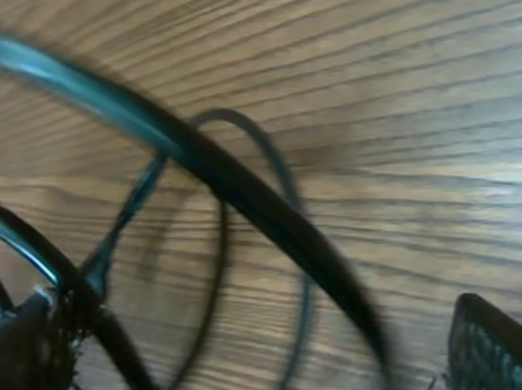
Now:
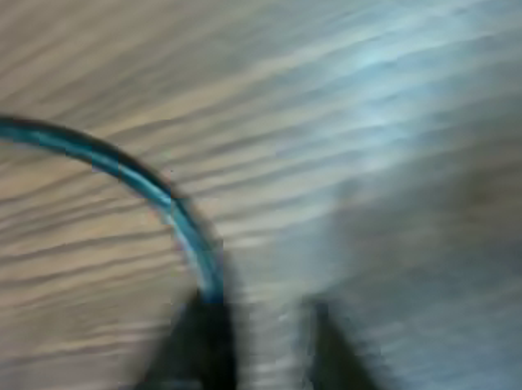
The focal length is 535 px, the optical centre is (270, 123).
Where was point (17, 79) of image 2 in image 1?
[348, 94]
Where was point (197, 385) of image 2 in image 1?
on the gripper
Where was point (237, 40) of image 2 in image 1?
out of view
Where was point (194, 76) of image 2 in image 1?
out of view
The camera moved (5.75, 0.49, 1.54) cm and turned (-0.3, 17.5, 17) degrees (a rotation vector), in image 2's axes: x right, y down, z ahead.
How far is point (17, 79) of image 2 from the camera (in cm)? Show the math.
Match in image 1: (348, 94)
Lens distortion: small
Corrected for the turn = (348, 94) rotated by (0.3, -17.5, -17) degrees = (173, 94)
Parallax in x = 173 - 17 = 156 px
Pixels from centre = 173 - 270 = -97 px
Depth = (focal length * move right - pixels from centre * move ahead) / parallax = (535 * 5.75 - (-97) * 1.54) / 156 = (3076.25 - (-149.38)) / 156 = 3225.63 / 156 = 20.7 cm
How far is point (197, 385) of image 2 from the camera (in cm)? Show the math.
Match in image 1: it moves with the camera, so can't triangulate
Depth ~ 6.3 cm
